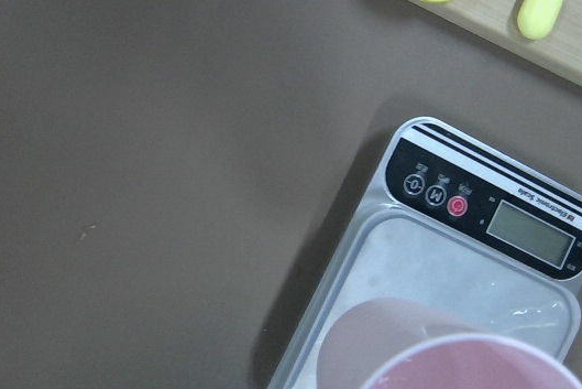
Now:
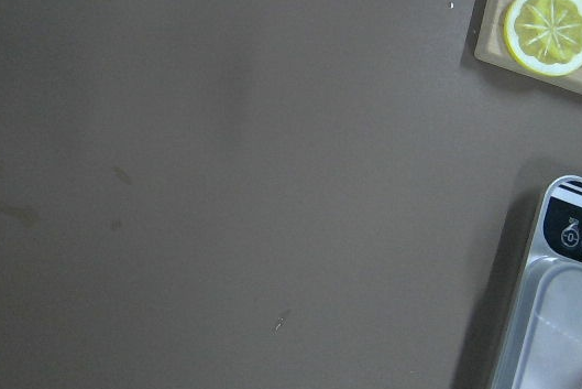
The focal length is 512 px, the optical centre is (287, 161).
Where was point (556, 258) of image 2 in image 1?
[393, 205]
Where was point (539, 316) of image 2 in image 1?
[354, 263]
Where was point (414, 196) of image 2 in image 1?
[255, 117]
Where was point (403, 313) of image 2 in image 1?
[223, 240]
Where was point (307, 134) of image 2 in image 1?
[141, 30]
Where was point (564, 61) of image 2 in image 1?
out of view
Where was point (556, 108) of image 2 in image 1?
[436, 43]
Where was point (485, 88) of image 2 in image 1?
[358, 8]
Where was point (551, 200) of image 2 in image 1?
[401, 141]
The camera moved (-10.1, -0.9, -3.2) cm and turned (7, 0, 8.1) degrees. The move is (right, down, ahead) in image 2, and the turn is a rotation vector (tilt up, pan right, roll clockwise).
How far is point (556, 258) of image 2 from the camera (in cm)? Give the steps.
Match in image 1: (393, 205)
Lens distortion: small
With the camera's turn undone = (393, 205) rotated by (-7, 0, -8.1) degrees = (404, 253)
Disparity in x = 404 - 556 = -152 px
Pixels from centre = 404 - 287 = 117 px
Depth = (focal length × move right - pixels from centre × move ahead) / disparity = (512 × (-10.1) - 117 × (-3.2)) / (-152) = (-5171.2 - (-374.4)) / (-152) = -4796.8 / (-152) = 31.6 cm
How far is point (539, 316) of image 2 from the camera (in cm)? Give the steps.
Match in image 1: (354, 263)
Lens distortion: small
With the camera's turn undone = (354, 263) rotated by (-7, 0, -8.1) degrees = (375, 319)
Disparity in x = 375 - 539 = -164 px
Pixels from centre = 375 - 287 = 88 px
Depth = (focal length × move right - pixels from centre × move ahead) / disparity = (512 × (-10.1) - 88 × (-3.2)) / (-164) = (-5171.2 - (-281.6)) / (-164) = -4889.6 / (-164) = 29.8 cm
